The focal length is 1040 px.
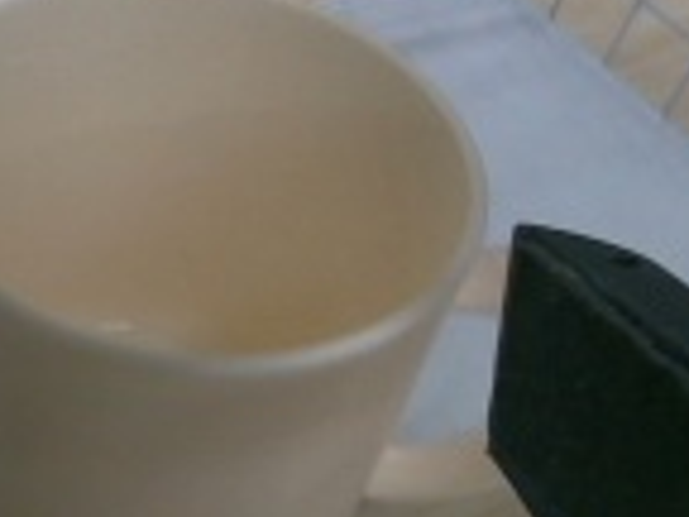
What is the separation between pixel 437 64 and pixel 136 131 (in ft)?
0.539

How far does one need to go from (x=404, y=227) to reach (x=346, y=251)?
0.017 m

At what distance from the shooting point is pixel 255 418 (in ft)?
0.432

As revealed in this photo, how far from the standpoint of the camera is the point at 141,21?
174 millimetres

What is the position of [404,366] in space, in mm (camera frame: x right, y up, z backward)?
(7, -14, -146)

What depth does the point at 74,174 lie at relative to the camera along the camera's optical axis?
185 mm

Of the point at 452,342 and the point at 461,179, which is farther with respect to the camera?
the point at 452,342

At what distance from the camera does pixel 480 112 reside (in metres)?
0.321

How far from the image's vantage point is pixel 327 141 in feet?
0.598

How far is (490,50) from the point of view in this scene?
345 mm

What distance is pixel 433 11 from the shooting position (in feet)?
1.160

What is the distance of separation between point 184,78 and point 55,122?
2.4cm

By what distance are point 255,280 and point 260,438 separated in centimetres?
7.1

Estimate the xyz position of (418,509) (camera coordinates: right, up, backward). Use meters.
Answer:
(0.015, -0.055, -0.240)

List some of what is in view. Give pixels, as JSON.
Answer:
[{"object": "cream mug", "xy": [179, 308]}]

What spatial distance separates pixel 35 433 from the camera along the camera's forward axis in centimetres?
13.2
